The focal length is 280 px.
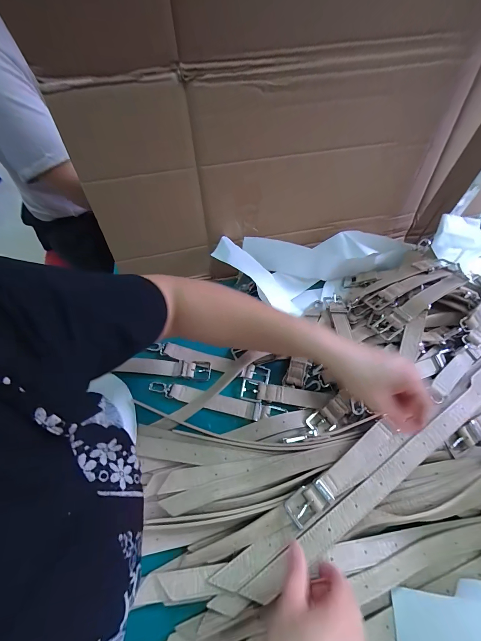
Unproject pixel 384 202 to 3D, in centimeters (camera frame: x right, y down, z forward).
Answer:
(26.5, -21.9, 52.3)

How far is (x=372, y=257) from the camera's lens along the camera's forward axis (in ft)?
1.65

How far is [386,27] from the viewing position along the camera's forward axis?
0.45 m

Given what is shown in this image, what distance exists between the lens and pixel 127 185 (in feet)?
1.40

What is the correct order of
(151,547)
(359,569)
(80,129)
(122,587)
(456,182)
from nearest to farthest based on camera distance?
(122,587)
(359,569)
(151,547)
(80,129)
(456,182)

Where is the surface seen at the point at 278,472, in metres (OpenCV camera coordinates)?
(0.047, 0.186, 0.347)

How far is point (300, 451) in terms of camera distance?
1.191 ft

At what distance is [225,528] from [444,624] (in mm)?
228

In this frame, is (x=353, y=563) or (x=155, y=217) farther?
(x=155, y=217)

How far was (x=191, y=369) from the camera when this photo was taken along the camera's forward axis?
0.45 meters

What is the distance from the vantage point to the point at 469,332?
1.453ft

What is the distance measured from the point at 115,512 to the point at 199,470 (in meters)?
0.14

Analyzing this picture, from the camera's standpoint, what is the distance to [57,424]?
0.19 meters

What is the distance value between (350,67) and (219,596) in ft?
2.13

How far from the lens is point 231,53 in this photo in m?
0.34

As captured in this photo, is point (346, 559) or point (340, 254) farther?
point (340, 254)

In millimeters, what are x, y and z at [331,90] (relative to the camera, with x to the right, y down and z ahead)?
(123, -313, 385)

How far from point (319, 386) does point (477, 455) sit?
208 millimetres

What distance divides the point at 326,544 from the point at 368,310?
1.096 feet

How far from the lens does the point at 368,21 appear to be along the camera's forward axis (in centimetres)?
41.6

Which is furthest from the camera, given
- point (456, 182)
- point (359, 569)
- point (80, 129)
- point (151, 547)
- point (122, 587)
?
point (456, 182)

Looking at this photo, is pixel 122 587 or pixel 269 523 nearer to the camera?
pixel 122 587

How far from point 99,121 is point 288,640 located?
1.845 feet
